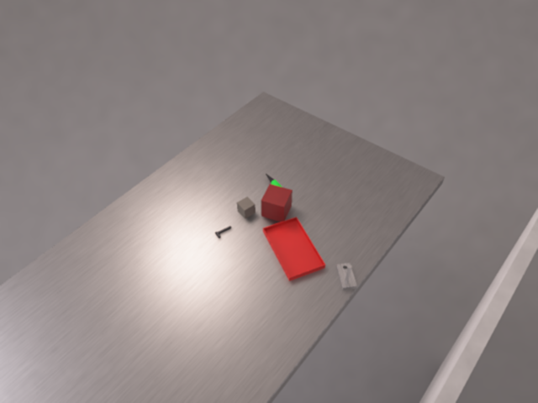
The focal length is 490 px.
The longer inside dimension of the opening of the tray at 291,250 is 15.1 centimeters.
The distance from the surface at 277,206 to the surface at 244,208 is 8.5 centimeters.
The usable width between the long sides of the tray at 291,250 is 8.7 centimeters.
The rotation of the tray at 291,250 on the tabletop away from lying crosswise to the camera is 67°.
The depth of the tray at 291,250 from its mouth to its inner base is 1.2 centimeters.
